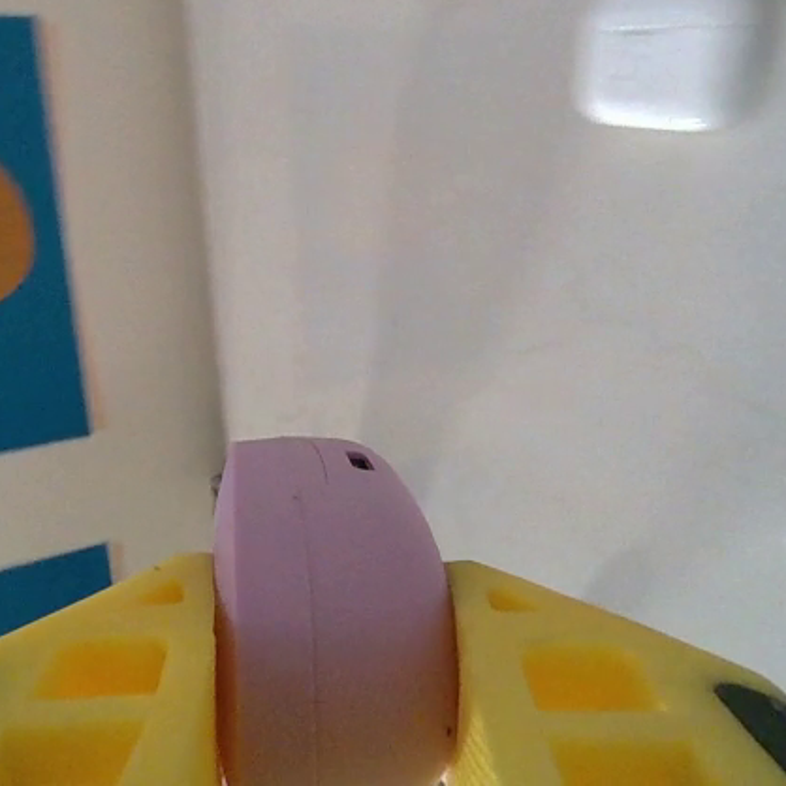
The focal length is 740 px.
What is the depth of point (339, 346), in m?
0.51
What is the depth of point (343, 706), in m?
0.07
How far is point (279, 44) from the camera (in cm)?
51.7
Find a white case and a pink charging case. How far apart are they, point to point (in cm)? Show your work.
White case: at (668, 53), depth ≈ 22.3 cm
Pink charging case: at (331, 617), depth ≈ 7.4 cm
Offset in the image plane ≈ 15.3 cm
Depth offset = 22.3 - 7.4 = 14.9 cm
Straight-line distance = sqrt(offset in the image plane^2 + depth offset^2) = sqrt(15.3^2 + 14.9^2) = 21.4 cm
